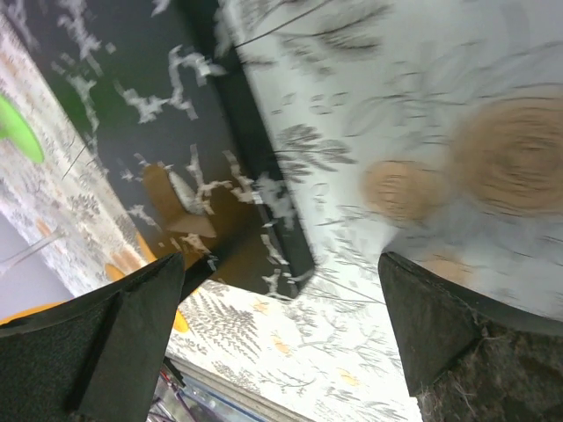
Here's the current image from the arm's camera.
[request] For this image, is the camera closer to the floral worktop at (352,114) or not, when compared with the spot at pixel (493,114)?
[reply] no
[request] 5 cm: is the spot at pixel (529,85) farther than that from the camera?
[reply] yes
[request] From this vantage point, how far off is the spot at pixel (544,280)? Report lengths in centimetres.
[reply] 11.4 cm
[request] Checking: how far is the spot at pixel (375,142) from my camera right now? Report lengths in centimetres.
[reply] 12.2 cm
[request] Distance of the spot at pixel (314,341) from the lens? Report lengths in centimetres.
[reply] 23.1 cm
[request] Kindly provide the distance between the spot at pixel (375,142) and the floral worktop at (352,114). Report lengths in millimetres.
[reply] 13 mm
